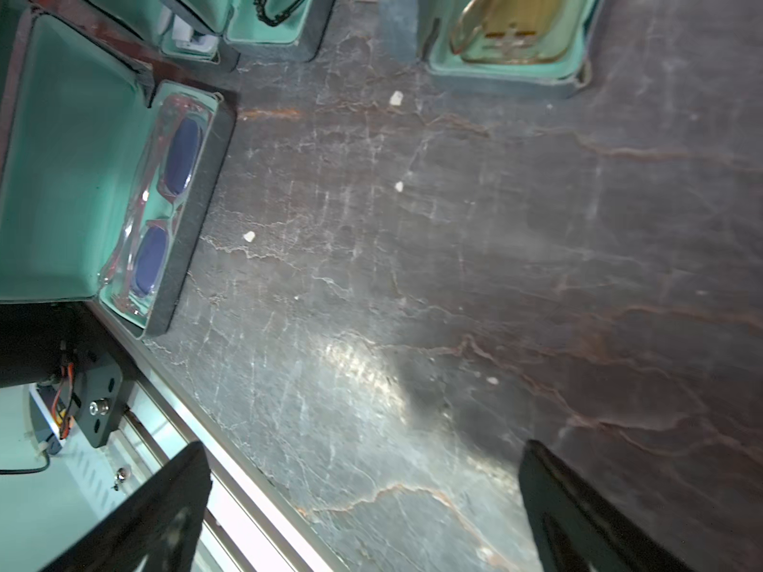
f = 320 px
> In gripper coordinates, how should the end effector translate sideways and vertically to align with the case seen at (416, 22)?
right 19 millimeters, up 114 millimeters
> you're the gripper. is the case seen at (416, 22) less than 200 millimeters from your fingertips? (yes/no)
yes
